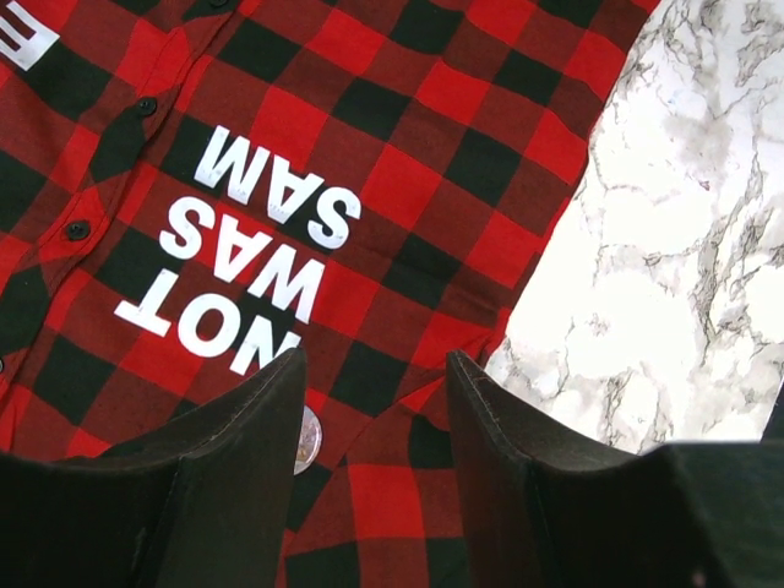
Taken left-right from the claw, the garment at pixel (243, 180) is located 8.5 cm to the left.
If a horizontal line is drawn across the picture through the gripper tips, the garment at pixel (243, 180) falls above it.
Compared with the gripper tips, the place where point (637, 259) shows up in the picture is higher.
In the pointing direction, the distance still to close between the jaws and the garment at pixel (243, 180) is 15.9 cm.
